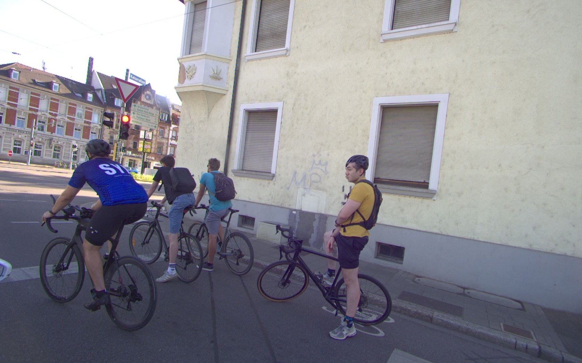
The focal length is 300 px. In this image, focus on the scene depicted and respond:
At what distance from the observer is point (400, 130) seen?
6.65m

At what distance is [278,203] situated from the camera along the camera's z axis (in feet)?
26.4

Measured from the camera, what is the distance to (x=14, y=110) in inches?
1738

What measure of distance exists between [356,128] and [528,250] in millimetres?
3968

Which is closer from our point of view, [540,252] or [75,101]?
[540,252]

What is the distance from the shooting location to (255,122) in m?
8.80

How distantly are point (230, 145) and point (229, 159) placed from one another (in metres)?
0.42

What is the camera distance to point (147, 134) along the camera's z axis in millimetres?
33347

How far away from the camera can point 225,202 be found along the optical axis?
5081mm

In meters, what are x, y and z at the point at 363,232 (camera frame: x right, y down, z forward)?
(0.78, 0.45, 3.26)

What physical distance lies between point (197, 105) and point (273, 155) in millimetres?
3395

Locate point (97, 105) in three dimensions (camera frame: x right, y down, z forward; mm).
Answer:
(-34733, -14522, 53401)

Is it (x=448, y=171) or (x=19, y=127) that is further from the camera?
(x=19, y=127)

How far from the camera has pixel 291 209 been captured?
25.4 feet

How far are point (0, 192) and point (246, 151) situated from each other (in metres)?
9.32

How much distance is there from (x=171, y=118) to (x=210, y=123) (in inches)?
2508

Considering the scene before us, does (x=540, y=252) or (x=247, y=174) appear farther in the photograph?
(x=247, y=174)

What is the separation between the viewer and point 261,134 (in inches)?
341

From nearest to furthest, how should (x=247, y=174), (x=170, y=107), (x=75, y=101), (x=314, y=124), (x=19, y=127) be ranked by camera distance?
(x=314, y=124) < (x=247, y=174) < (x=19, y=127) < (x=75, y=101) < (x=170, y=107)

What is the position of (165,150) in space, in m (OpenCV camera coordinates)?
(-27.99, -8.37, 65.85)

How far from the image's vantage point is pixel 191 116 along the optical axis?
32.8ft

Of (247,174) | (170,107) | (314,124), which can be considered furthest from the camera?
(170,107)

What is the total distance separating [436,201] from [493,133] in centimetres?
158
